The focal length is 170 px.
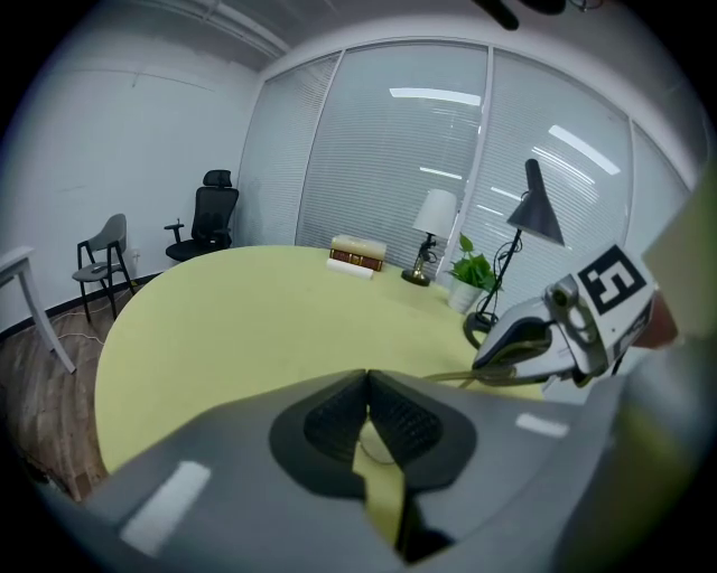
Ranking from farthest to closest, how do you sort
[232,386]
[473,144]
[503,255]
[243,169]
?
1. [243,169]
2. [473,144]
3. [503,255]
4. [232,386]

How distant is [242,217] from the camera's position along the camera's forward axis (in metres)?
1.569

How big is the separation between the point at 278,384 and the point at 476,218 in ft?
3.341

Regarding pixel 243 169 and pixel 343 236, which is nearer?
pixel 343 236

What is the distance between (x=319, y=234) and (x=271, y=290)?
905 millimetres

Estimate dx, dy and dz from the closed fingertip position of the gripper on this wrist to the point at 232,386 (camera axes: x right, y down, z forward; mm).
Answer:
(-154, 61, 35)

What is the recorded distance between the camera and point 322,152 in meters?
1.005

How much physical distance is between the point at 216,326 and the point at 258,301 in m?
0.100

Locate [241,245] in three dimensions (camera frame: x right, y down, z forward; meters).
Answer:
(-1.394, -0.461, 1.680)

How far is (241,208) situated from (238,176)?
1.360 ft

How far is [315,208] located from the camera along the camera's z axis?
1.138 m

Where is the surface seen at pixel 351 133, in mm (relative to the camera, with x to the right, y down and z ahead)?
(-73, -1000, 886)

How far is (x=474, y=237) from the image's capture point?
2.558 feet

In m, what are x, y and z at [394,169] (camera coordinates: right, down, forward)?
(0.187, -0.669, 0.851)

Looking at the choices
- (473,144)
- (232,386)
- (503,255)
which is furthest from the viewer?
(473,144)

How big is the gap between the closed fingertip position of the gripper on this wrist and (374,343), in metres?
0.177

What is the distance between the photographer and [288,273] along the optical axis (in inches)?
18.28

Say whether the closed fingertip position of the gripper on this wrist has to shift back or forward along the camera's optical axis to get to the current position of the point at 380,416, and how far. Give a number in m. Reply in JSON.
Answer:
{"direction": "back", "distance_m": 0.028}

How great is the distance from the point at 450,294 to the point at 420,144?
2.788 feet

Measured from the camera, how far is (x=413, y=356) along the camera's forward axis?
0.880 feet

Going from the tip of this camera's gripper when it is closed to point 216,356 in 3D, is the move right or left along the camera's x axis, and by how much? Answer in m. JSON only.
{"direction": "left", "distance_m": 0.197}

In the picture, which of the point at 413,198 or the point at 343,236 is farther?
the point at 413,198

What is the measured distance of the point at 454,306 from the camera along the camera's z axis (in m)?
0.505

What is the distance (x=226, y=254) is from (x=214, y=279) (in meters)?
0.206

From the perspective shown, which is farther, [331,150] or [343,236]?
[331,150]

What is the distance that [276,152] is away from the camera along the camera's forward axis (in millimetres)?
1175

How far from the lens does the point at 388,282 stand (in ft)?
1.982
